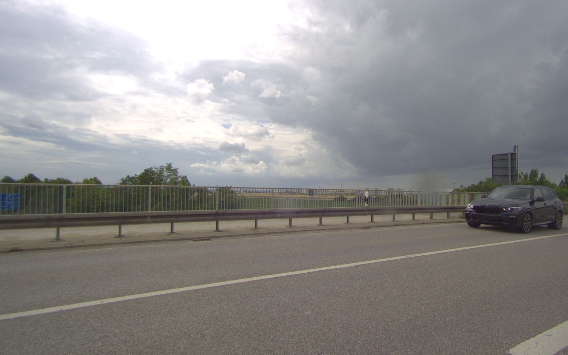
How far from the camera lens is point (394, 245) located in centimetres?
767

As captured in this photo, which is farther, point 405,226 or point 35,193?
point 405,226

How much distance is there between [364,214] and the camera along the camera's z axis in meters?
15.1

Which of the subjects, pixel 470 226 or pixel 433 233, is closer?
pixel 433 233

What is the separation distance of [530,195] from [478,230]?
4073mm

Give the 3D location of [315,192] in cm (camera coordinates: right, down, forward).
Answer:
(151, 68, 1479)

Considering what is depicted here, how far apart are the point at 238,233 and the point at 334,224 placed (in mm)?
3769

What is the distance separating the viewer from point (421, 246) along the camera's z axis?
7.60 m

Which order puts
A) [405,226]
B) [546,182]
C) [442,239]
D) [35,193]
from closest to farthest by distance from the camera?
[442,239] < [35,193] < [405,226] < [546,182]

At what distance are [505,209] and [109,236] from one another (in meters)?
13.2

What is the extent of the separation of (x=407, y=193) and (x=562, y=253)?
1100cm

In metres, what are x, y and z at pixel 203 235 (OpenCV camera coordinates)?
(-2.20, 1.51, 8.46)

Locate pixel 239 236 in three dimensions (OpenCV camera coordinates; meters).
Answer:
(-1.22, 1.54, 8.41)

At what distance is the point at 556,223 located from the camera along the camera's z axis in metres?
13.0

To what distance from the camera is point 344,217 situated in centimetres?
1314

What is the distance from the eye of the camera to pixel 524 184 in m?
42.0

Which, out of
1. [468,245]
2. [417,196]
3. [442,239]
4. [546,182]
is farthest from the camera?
[546,182]

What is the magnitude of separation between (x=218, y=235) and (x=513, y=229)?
429 inches

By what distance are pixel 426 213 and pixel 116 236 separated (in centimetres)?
1472

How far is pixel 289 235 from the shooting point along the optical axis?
347 inches

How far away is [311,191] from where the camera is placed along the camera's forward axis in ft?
48.1

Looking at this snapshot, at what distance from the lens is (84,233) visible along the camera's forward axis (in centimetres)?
808

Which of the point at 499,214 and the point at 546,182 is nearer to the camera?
the point at 499,214
